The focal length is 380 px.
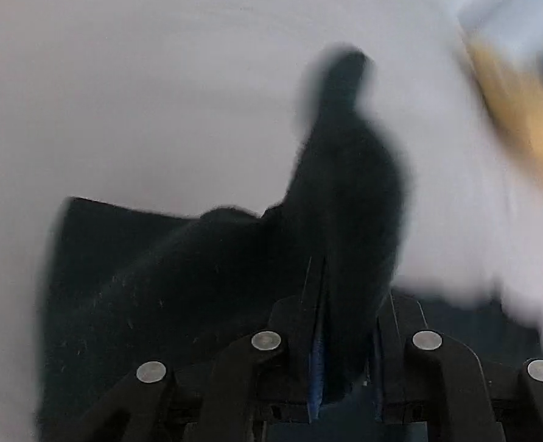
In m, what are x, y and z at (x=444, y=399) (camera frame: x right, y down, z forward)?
(0.029, 0.033, 0.058)

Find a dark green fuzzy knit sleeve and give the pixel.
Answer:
(350, 167)

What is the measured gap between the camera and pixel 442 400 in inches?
2.29

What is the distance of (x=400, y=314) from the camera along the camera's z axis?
8.7 centimetres

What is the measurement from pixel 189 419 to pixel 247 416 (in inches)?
0.62

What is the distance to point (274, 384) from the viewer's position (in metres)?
0.073

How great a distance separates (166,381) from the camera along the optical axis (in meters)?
0.073

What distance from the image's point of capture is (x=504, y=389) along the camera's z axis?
0.061m

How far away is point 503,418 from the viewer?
2.34 inches

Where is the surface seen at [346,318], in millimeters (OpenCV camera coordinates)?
(18, 24, 90)

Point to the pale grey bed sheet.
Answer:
(83, 52)

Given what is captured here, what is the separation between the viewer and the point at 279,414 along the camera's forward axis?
0.071 metres

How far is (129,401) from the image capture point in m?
0.067
